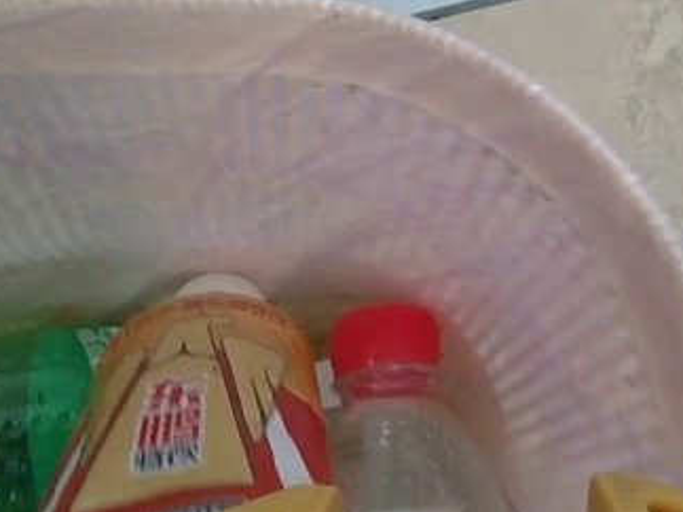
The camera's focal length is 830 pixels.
Query: Of the two, the surface at (32, 202) and the surface at (569, 206), which one is farther back? Answer in a sentence.
Result: Looking at the surface at (32, 202) and the surface at (569, 206), the one further back is the surface at (32, 202).
Query: Camera-to-red-capped bottle at (415, 491) range? Answer in a sentence.
Result: Relative to the camera, the red-capped bottle at (415, 491) sits at a depth of 20.7 cm.
Query: What distance separates the surface at (104, 199) from the camera? Answer in a sentence.
Result: The camera is separated from the surface at (104, 199) by 20.7 cm.
Query: The surface at (487, 238) is how far from the camera? Answer in a sentence.
Result: The photo places the surface at (487, 238) at a depth of 18.5 cm.
Query: Is the camera closer to the surface at (362, 409) than to the surface at (248, 41)?
Result: no
Query: Depth of the surface at (552, 466) from the viewer? Answer in a sentence.
Result: The estimated depth of the surface at (552, 466) from the camera is 19.4 cm.
